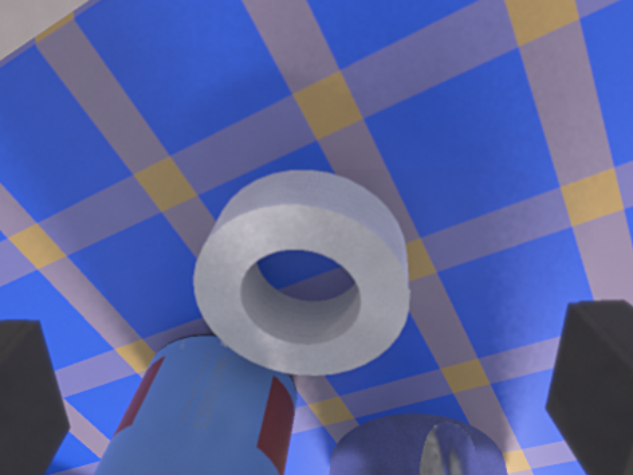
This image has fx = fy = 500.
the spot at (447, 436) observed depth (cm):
13.4
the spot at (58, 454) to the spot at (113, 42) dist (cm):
18.1
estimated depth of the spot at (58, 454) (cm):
21.7
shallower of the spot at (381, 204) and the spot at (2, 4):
spot at (381, 204)
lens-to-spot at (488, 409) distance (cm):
17.4
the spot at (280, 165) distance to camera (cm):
13.3
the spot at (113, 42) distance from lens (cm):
12.1
